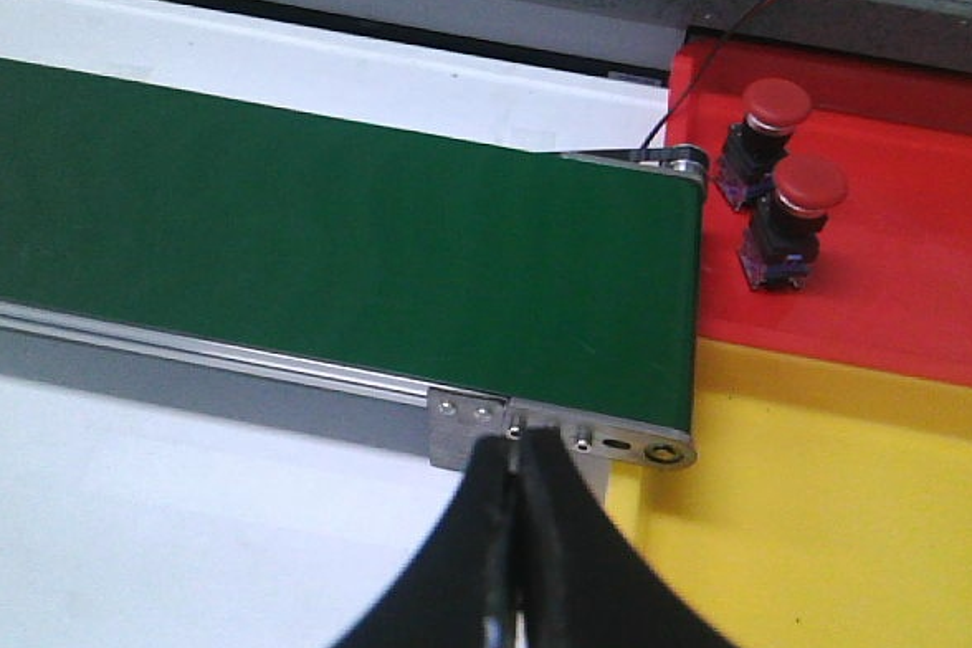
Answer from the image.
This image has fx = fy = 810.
Query: does the red tray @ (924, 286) fall within 80 cm of gripper tips
Result: Yep
Query: what sideways move puts the gripper in line with the red button @ (777, 103), in cm? Count right as positive.
Result: 14.4
Query: Report the depth value at the red button @ (777, 103). [cm]
Result: 45.7
